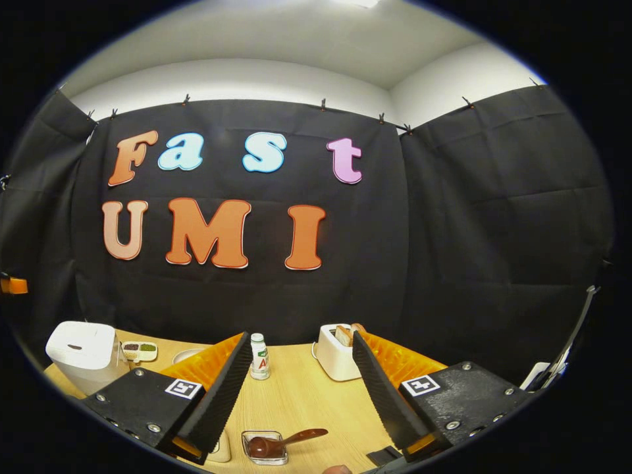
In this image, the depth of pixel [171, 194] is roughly 75.0 centimeters.
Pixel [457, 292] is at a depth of 71.4 centimeters.
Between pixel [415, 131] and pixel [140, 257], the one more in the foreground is pixel [140, 257].
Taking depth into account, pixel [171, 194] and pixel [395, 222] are 108.6 centimeters apart.
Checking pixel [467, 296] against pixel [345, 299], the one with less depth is pixel [467, 296].
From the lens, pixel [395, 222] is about 103.4 centimeters away.
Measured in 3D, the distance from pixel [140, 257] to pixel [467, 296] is 141.4 centimeters.
